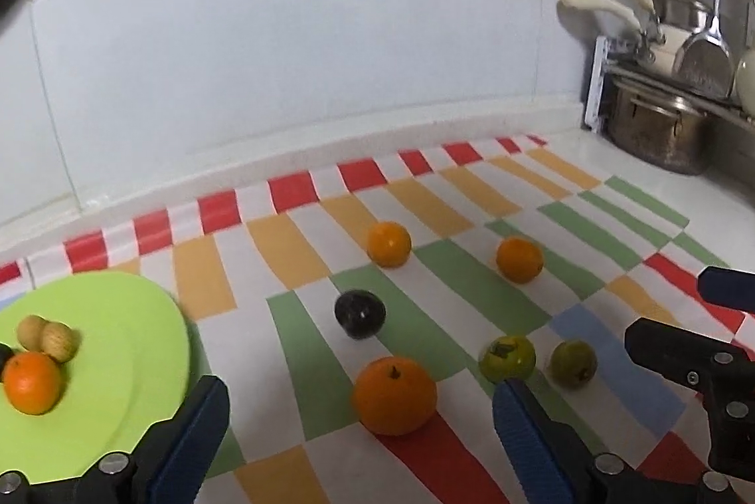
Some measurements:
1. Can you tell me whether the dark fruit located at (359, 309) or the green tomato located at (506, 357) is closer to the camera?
the green tomato
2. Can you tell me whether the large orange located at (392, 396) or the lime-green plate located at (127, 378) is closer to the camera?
the large orange
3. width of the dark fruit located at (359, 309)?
2.8cm
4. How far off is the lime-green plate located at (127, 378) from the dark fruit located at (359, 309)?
14.7cm
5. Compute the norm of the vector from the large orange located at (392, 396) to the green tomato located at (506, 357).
6.6cm
